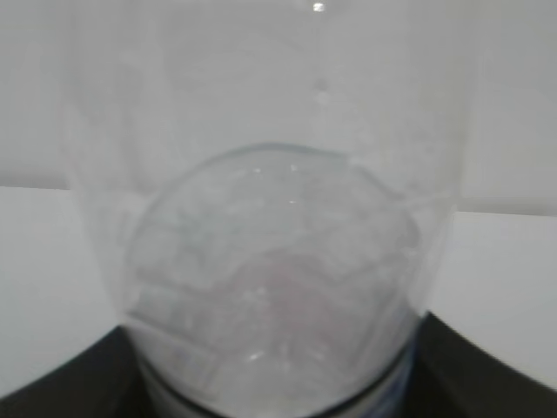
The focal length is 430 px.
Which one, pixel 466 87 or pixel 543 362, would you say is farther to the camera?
pixel 466 87

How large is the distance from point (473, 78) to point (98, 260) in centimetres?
29.5

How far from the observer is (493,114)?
32.3 cm

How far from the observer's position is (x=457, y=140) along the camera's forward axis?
33.2 cm

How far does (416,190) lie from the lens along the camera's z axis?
0.341 metres

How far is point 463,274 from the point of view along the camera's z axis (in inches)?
11.39

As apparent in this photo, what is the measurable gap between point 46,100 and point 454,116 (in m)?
0.323

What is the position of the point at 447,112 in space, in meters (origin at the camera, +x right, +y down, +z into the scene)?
(0.125, -0.060, 0.321)

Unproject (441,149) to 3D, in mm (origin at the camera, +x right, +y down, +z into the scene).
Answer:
(125, -34, 333)

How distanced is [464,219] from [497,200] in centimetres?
4.2

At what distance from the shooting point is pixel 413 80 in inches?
12.11

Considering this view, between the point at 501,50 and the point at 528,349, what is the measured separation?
0.195m

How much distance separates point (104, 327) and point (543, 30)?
33.9cm

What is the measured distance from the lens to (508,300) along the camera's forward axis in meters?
0.269

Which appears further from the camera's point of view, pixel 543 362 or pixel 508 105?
pixel 508 105

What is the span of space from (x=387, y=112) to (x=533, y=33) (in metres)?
0.107

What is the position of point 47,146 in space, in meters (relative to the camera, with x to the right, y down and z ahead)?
(-0.203, -0.041, 0.375)

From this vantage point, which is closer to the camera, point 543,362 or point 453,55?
point 543,362

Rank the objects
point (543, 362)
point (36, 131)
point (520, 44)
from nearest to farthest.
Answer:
point (543, 362) → point (520, 44) → point (36, 131)

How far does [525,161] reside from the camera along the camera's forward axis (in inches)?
13.45

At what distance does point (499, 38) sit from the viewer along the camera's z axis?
294 mm

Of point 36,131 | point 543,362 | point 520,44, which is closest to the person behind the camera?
point 543,362

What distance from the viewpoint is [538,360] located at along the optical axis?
231 mm
